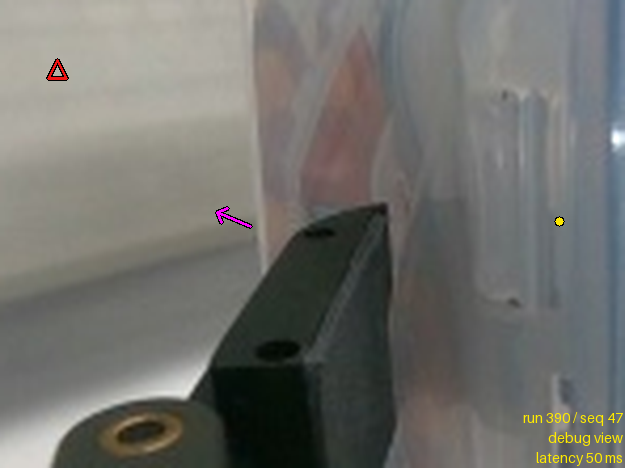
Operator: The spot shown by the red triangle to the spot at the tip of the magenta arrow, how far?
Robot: Around 7.7 centimeters.
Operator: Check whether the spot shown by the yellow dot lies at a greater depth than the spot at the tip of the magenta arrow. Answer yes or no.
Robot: No
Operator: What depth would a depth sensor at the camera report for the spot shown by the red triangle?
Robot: The spot shown by the red triangle sits about 35.4 centimeters away.
